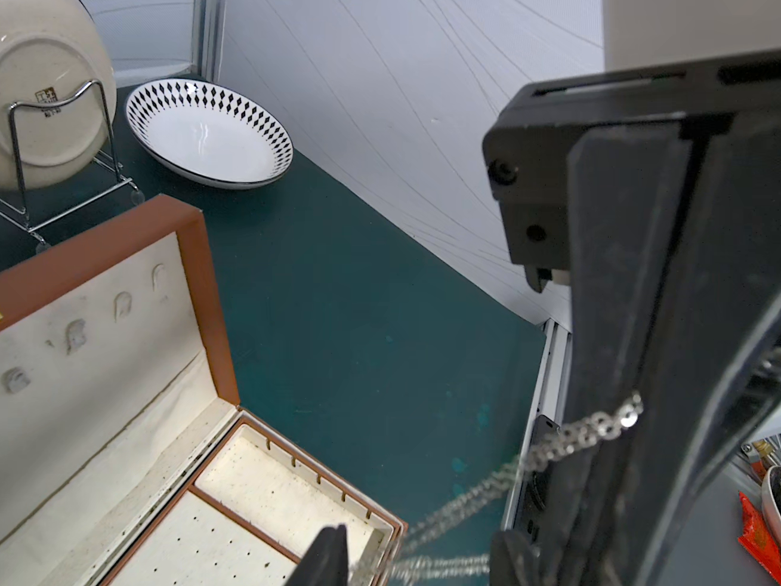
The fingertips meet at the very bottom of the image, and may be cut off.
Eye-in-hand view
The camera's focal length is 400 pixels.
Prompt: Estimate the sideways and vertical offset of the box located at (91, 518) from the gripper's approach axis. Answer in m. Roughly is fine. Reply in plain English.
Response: The alignment correction needed for the box located at (91, 518) in gripper coordinates is 0.20 m to the left and 0.12 m down.

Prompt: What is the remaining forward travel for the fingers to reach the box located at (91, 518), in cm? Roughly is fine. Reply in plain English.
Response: Along the gripper's pointing direction, the box located at (91, 518) lies ahead of the fingertips by 11 cm.

